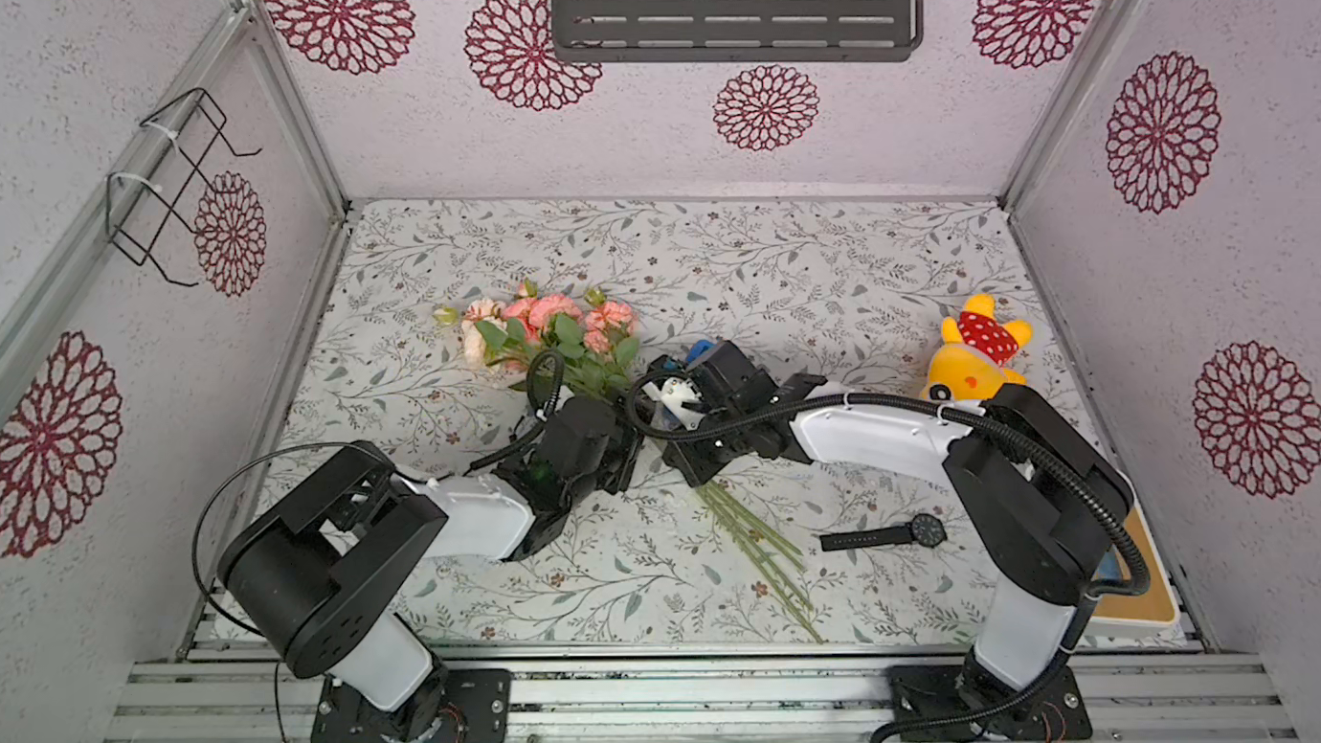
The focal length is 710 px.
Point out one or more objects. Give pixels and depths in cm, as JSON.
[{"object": "wooden lid tissue box", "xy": [1152, 612], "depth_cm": 76.2}, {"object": "black wristwatch", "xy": [926, 529], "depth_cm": 87.2}]
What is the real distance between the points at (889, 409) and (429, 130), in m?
0.866
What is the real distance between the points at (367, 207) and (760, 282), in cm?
69.0
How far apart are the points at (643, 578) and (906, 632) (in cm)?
30.3
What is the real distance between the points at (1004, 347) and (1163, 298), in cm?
20.3
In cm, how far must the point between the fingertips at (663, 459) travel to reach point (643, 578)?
14.3
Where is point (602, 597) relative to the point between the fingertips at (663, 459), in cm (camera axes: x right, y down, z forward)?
-7.4, 14.2, -7.7
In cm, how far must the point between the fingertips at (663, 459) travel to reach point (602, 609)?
18.9
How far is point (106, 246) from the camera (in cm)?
69.8
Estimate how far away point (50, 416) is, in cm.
67.5
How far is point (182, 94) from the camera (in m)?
0.835
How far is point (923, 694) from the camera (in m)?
0.757
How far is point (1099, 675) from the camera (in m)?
0.786
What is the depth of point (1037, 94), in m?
1.126
